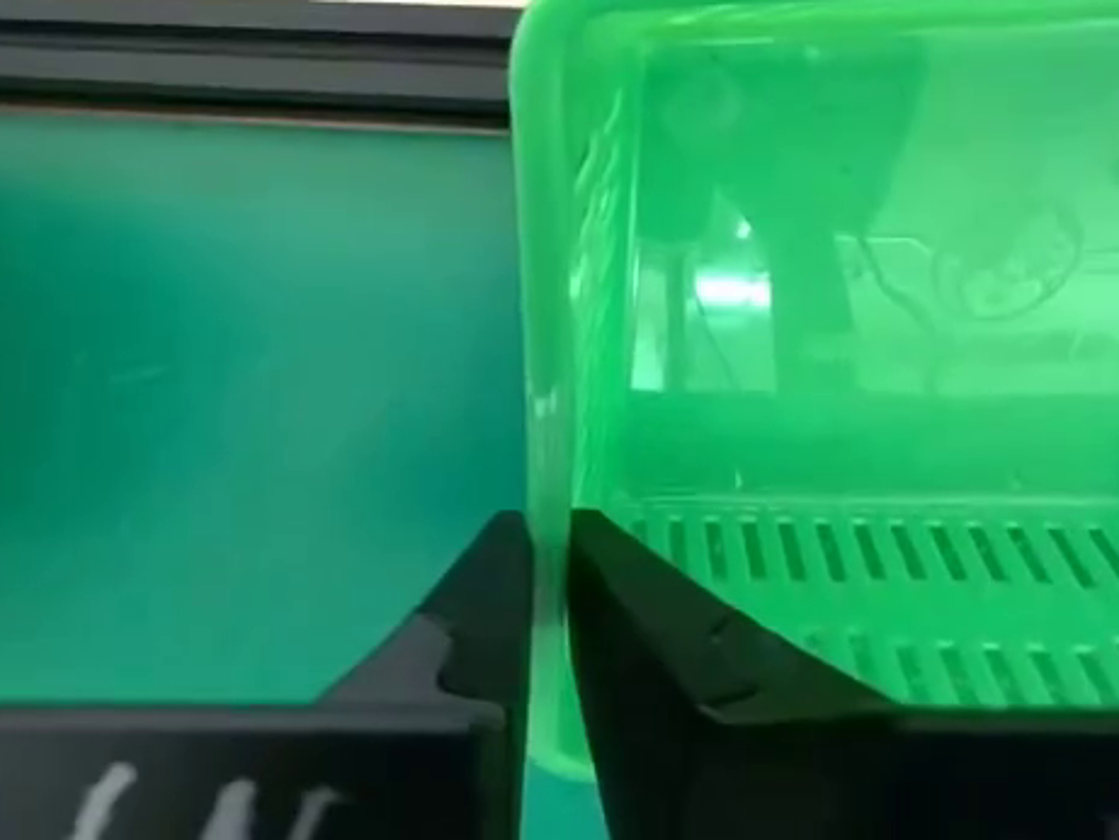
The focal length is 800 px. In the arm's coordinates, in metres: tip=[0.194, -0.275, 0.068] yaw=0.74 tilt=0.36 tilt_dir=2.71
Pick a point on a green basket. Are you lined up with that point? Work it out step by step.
Green basket: pixel (882, 176)
Spot straight below the gripper: (561, 482)
Offset right in the image ≈ 0.062 m
Offset up in the image ≈ 0.063 m
Image right, in the arm's axes = (cos(yaw), sin(yaw)) = (cos(0.74), sin(0.74)) = (0.738, 0.674)
Image up, in the arm's axes = (-sin(yaw), cos(yaw)) = (-0.674, 0.738)
Move = offset right × image right + offset up × image up = 0.062 × (0.738, 0.674) + 0.063 × (-0.674, 0.738) = (0.003, 0.088) m
Target = tip + move = (0.194, -0.275) + (0.003, 0.088) = (0.197, -0.187) m
Length of the move = √(0.003² + 0.088²) = 0.088 m
Lined up (within 0.02 m)? 0.088 ≥ 0.02, so no
